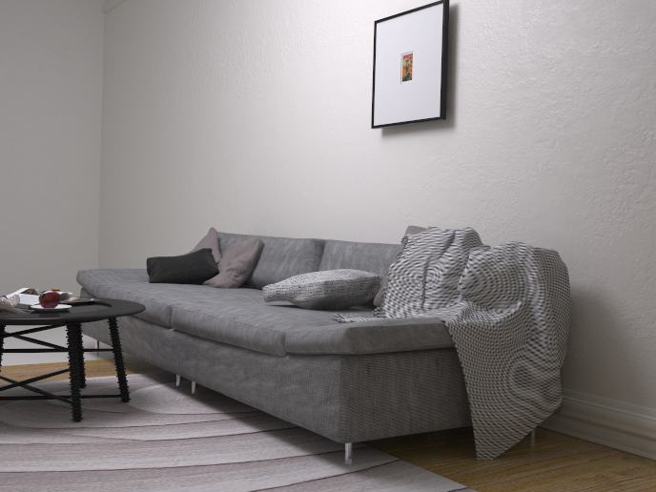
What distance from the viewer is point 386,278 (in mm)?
3634

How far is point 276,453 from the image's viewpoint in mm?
3011

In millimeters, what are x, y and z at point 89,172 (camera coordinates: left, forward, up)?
(2426, 8553, 751)

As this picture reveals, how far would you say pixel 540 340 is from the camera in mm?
3140

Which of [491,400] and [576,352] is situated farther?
[576,352]

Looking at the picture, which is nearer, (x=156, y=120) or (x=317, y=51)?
(x=317, y=51)

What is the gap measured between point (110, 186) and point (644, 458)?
20.8 ft

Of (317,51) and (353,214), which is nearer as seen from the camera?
(353,214)

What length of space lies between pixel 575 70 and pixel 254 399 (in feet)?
6.07

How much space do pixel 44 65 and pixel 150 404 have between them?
18.2ft

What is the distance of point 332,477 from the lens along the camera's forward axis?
2752 millimetres

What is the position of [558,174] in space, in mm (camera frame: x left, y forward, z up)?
(-956, 3510, 295)

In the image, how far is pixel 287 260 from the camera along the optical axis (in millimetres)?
4631

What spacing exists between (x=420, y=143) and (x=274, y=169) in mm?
1523

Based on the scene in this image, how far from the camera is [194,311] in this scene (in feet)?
12.5

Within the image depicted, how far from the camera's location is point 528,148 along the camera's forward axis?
365 centimetres

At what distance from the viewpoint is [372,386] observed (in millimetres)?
2861

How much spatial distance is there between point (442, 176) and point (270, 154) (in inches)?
69.6

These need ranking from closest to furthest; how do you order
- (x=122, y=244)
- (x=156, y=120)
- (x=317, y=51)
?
(x=317, y=51)
(x=156, y=120)
(x=122, y=244)

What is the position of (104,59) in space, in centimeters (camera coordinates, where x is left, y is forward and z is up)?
(228, 855, 190)

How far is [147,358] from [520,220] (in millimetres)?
1965

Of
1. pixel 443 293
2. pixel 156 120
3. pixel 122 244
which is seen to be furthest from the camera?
pixel 122 244

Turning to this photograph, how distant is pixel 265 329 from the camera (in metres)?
3.24
